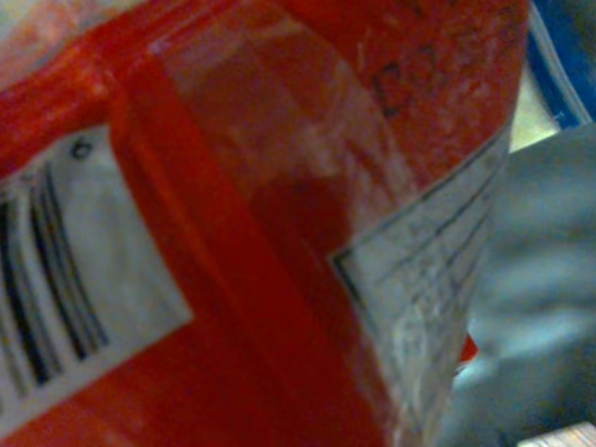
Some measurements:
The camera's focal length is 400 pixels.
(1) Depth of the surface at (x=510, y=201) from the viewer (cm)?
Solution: 11.6
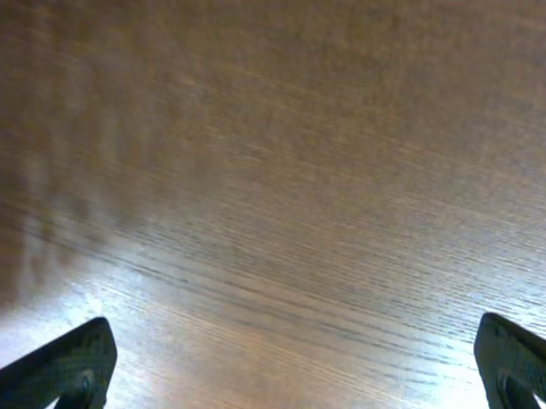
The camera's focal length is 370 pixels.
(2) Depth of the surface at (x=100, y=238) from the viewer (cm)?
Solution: 20.8
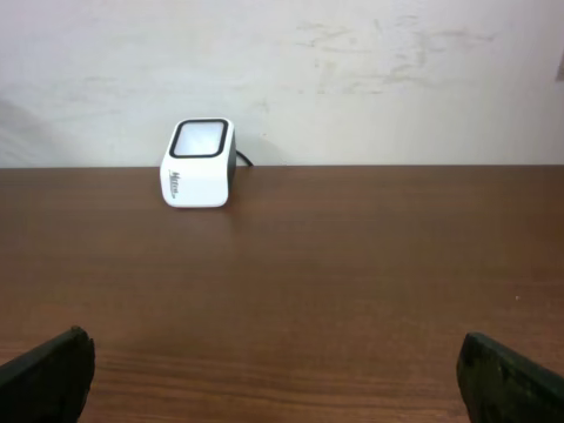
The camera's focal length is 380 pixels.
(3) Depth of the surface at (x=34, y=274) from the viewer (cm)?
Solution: 40.1
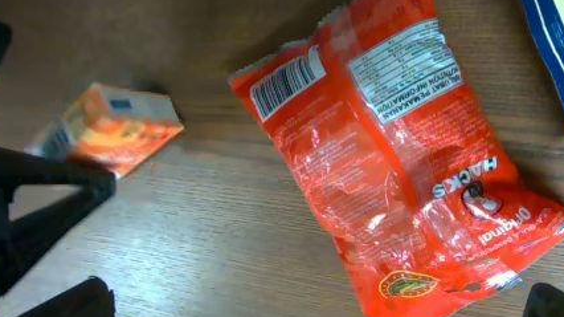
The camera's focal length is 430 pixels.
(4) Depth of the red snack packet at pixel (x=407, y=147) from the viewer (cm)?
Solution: 17.7
